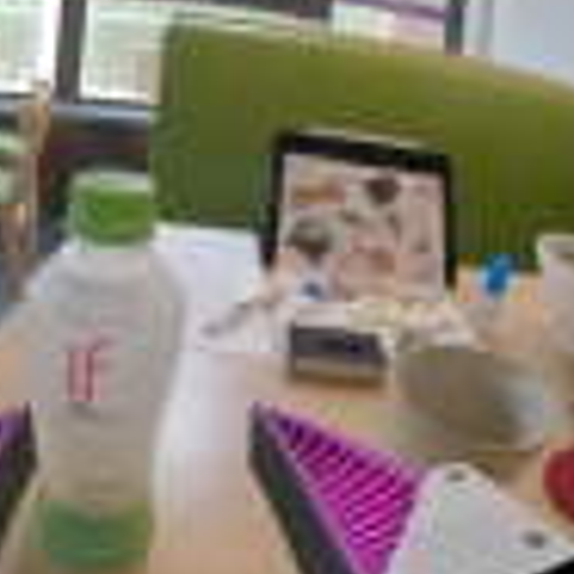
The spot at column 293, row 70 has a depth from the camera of 4 ft.
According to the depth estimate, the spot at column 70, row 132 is 8 ft from the camera.
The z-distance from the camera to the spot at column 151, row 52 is 9 ft.
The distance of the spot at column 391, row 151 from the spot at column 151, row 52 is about 8 ft.
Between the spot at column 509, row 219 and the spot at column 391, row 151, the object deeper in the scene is the spot at column 509, row 219.
